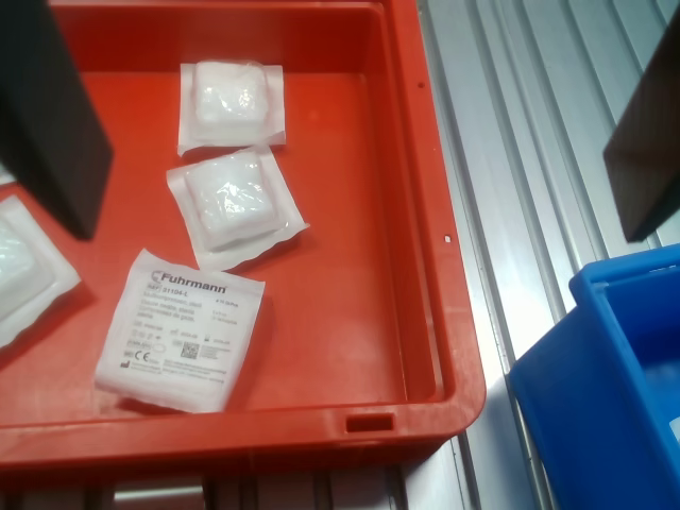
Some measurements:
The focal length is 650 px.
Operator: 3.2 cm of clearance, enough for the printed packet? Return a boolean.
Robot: False
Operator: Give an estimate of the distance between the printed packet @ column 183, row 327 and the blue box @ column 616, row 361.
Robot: 21.4 cm
